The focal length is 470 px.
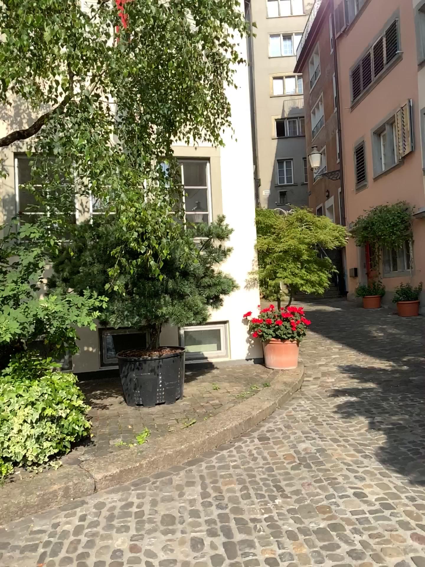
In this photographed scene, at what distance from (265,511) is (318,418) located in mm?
1818

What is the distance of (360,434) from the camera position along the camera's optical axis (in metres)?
4.03

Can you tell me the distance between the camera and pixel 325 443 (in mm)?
3834

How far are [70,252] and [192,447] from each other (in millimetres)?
2082

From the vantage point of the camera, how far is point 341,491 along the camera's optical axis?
2975 millimetres

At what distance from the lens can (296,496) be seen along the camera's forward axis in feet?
9.68

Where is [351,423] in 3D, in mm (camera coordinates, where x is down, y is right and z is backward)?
(1287, 1264, -4312)

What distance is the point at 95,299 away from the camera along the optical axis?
418 centimetres

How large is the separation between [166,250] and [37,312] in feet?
3.64

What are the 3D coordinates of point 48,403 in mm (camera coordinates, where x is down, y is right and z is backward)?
(889, -1208, -3467)

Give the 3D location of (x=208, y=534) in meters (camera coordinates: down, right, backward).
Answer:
(1.37, -0.03, -2.58)

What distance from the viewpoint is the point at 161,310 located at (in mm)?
4551

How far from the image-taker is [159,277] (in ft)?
14.9

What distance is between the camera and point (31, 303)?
369cm

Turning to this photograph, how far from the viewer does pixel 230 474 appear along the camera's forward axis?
3.34 meters
